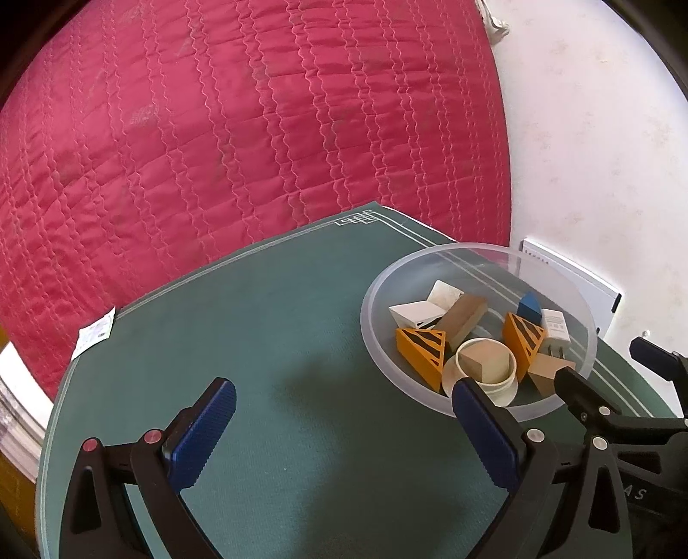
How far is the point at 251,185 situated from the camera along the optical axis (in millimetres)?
459

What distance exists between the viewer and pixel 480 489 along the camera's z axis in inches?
4.91

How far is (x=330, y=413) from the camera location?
0.650 ft

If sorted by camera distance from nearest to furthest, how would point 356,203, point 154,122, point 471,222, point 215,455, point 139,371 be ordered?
point 215,455, point 139,371, point 154,122, point 356,203, point 471,222

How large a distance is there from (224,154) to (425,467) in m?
0.548

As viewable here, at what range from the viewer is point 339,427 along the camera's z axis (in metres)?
0.187

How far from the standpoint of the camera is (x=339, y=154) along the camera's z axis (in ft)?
1.597

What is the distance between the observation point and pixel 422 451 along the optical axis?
158 mm

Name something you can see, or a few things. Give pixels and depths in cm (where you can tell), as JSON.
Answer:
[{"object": "green table mat", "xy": [279, 345], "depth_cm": 27.2}, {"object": "red quilted bed cover", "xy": [240, 130], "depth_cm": 39.2}, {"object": "small paper tag", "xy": [94, 332]}, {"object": "clear plastic bowl", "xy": [377, 318]}]

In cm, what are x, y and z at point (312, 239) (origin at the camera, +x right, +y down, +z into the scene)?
(-6.0, -11.4, 47.0)

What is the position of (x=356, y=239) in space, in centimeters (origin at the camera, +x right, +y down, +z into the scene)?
(1.8, -10.4, 43.7)

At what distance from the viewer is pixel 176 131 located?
34.3 cm

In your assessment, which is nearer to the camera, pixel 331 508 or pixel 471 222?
pixel 331 508

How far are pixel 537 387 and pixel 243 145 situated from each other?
1.829 feet

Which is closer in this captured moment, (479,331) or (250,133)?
(479,331)

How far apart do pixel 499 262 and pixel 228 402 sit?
31.4cm

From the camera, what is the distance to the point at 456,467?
0.142m

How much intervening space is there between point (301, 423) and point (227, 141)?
1.586ft
